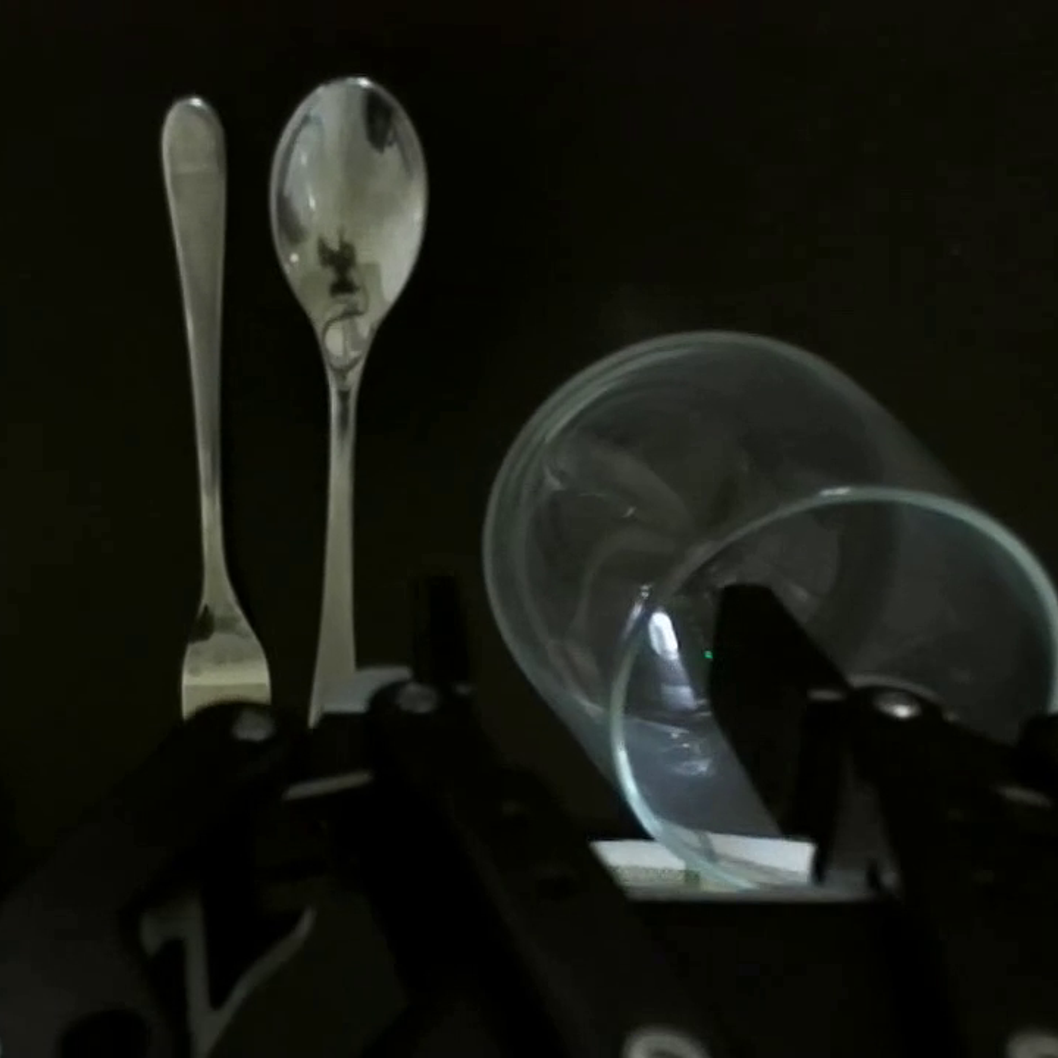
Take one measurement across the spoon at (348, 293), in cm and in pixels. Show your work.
Real size: about 14.2 cm
Opposite edges: (348, 78), (348, 679)
Size in the image = 679 - 78 = 601 px
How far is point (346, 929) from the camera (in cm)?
30.7
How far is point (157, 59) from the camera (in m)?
0.23
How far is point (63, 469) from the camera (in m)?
0.26
